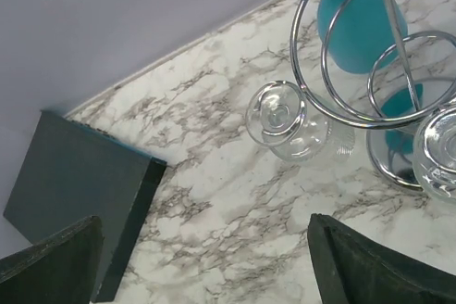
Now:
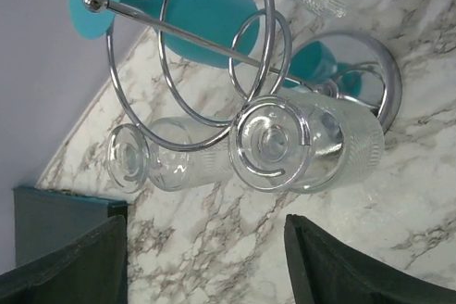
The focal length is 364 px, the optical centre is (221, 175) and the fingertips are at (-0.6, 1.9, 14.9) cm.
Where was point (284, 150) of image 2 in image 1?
out of view
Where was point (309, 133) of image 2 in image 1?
out of view
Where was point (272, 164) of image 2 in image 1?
out of view
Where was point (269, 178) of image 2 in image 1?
[453, 174]
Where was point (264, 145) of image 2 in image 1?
[450, 146]
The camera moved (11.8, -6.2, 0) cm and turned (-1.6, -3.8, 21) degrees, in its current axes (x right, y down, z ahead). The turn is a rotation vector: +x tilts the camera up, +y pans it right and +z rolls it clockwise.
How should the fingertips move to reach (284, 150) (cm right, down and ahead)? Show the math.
In image 1: out of view, so can't triangulate
Depth ≈ 20.4 cm
Right of the camera = (x − centre x) × depth / focal length = (284 − 221) × 20.4 / 364 = 3.5 cm
Down from the camera = (y − centre y) × depth / focal length = (150 − 175) × 20.4 / 364 = -1.4 cm
Offset = (right, down, depth) − fingertips = (3.5, -1.4, 20.4) − (-0.6, 1.9, 14.9) = (4.1, -3.3, 5.5) cm
Would the fingertips close on that exact spot? no
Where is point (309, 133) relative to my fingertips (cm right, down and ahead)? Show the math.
In image 1: out of view, so can't triangulate
Depth ≈ 19.5 cm
Right of the camera = (x − centre x) × depth / focal length = (309 − 221) × 19.5 / 364 = 4.7 cm
Down from the camera = (y − centre y) × depth / focal length = (133 − 175) × 19.5 / 364 = -2.2 cm
Offset = (right, down, depth) − fingertips = (4.7, -2.2, 19.5) − (-0.6, 1.9, 14.9) = (5.3, -4.1, 4.6) cm
Would the fingertips close on that exact spot? no
